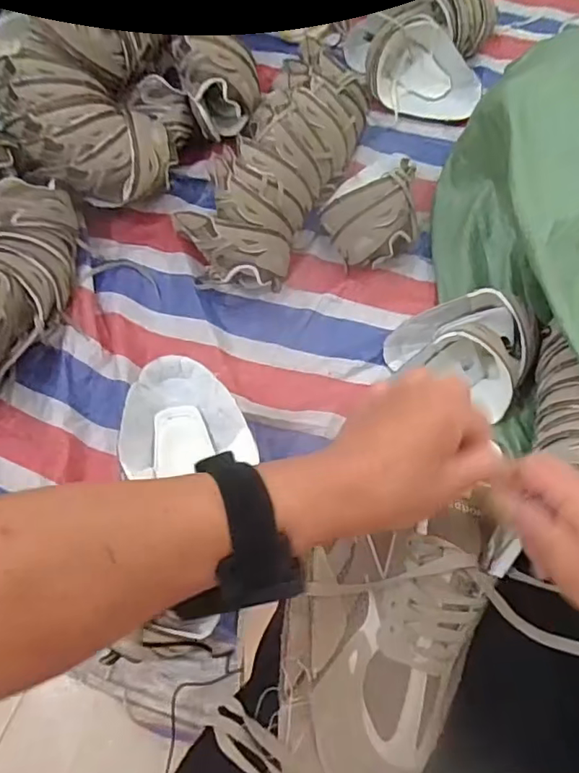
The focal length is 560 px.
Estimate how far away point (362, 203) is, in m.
0.892
